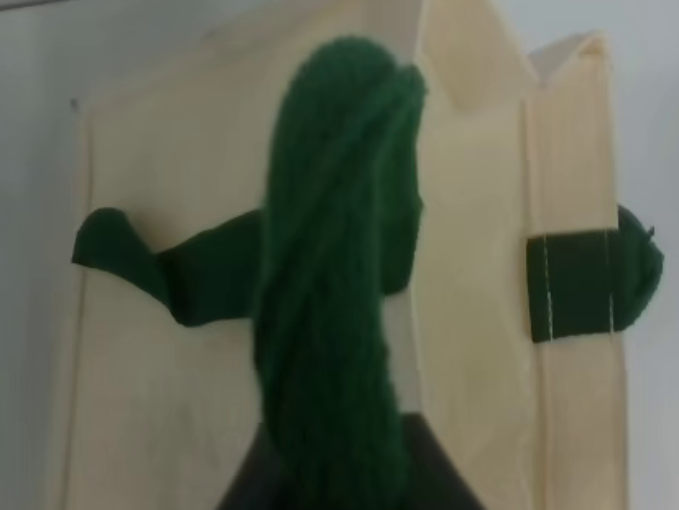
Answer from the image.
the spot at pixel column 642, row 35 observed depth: 18.3 inches.
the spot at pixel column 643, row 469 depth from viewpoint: 16.3 inches.
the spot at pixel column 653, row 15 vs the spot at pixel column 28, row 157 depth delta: 4.4 inches.
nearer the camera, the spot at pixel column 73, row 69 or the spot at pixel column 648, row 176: The spot at pixel column 73, row 69.
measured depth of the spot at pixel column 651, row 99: 18.1 inches.
